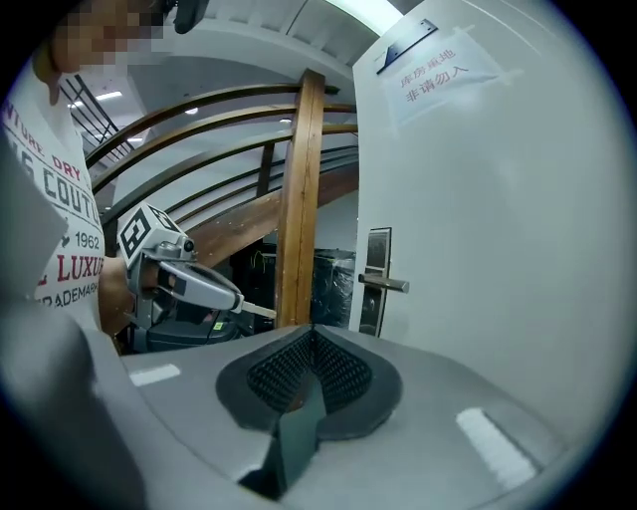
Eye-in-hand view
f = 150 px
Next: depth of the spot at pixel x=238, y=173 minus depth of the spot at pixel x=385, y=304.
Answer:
The spot at pixel x=238, y=173 is farther by 150.9 cm.
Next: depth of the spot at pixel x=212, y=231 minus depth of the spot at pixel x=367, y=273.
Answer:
The spot at pixel x=212, y=231 is farther by 25.2 cm.
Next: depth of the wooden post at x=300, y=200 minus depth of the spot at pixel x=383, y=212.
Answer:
The wooden post at x=300, y=200 is farther by 32.4 cm.
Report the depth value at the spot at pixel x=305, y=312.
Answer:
Around 75.4 cm.
